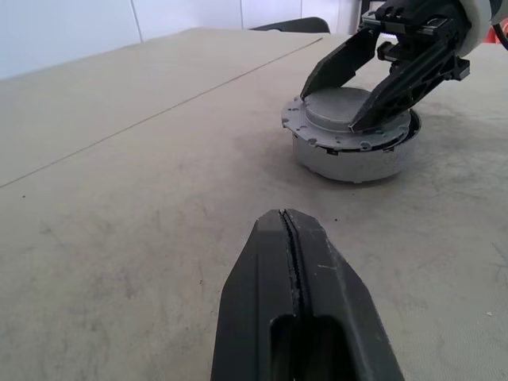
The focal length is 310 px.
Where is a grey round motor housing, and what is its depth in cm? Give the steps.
Location: (336, 152)
Edges: (282, 113), (411, 155)
Apparent span = sqrt((411 - 282)^2 + (155 - 113)^2) = 136 px
Real span ≈ 9.1 cm
Distance = focal length * real span / apparent span = 310 * 9.1 / 136 = 20.7 cm
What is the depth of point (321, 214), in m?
0.177
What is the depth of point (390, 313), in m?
0.127
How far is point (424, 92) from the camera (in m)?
0.193
